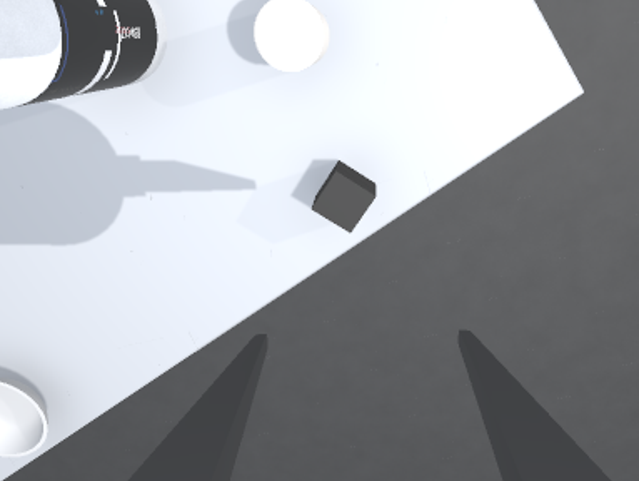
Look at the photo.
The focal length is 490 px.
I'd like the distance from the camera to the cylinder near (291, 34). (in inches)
around 9.9 inches
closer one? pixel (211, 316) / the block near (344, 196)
the block near (344, 196)
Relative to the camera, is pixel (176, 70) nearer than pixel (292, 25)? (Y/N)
N
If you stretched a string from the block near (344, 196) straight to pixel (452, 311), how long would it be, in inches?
around 35.9 inches
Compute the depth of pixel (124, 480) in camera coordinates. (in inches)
around 56.5 inches
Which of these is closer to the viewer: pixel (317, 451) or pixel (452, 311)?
pixel (452, 311)
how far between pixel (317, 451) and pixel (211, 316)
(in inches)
around 43.1 inches
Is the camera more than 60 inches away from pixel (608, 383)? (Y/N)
N
